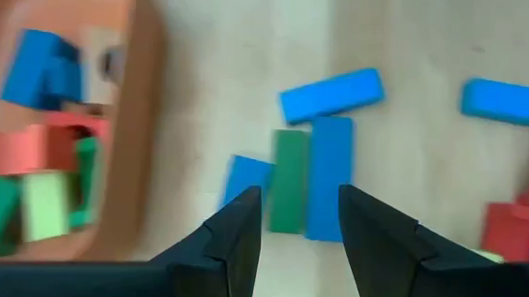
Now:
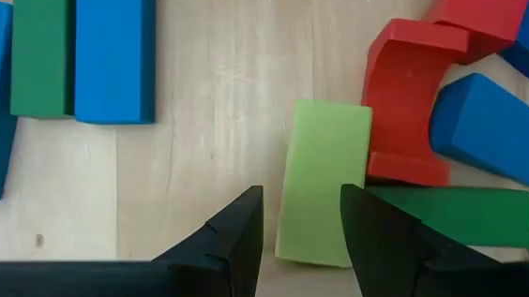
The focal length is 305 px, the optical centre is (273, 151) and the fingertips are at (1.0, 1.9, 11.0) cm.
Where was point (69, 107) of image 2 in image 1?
[303, 228]
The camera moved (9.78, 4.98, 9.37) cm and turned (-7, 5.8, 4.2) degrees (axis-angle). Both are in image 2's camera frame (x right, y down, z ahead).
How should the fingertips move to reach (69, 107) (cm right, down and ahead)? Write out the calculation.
Match in image 1: (303, 228)
Lens distortion: small
With the camera's turn undone = (303, 228) rotated by (7, -5.8, -4.2) degrees = (276, 188)
Parallax in x = 276 - 69 = 207 px
Pixels from centre = 276 - 273 = 3 px
Depth = (focal length * move right - pixels from centre * move ahead) / parallax = (305 * 9.78 - 3 * 9.37) / 207 = (2982.9 - 28.11) / 207 = 2954.79 / 207 = 14.3 cm
Right of the camera = (x - centre x) * depth / focal length = (69 - 273) * 14.3 / 305 = -9.6 cm
Down from the camera = (y - centre y) * depth / focal length = (107 - 151) * 14.3 / 305 = -2.1 cm
From the fingertips = (right, down, depth) - fingertips = (-9.6, -2.1, 14.3) - (1.0, 1.9, 11.0) = (-10.6, -4.0, 3.3) cm
Would the fingertips close on that exact spot? no
